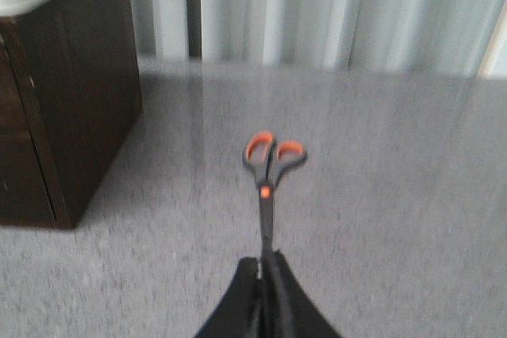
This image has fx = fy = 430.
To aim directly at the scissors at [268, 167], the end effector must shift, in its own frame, down.
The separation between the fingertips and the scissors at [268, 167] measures 0.40 meters.
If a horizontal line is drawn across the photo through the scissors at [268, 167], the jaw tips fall below it.
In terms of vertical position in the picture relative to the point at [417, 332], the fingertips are further up.
